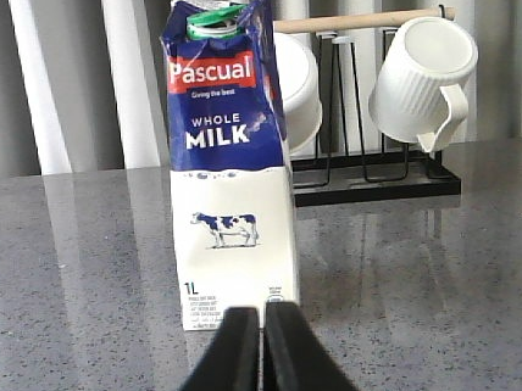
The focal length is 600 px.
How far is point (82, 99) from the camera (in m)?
0.747
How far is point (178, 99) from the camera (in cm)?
32.0
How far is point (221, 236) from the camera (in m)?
0.350
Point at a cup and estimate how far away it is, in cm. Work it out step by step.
Position in the image: (417, 104)
Edge pixels: (404, 141), (452, 21)
Size in pixels = sqrt((452 - 404)^2 + (141 - 21)^2) = 129 px
True size ≈ 11.8 cm
Depth = focal length * true size / size in pixels = 600 * 11.8 / 129 = 54.9 cm
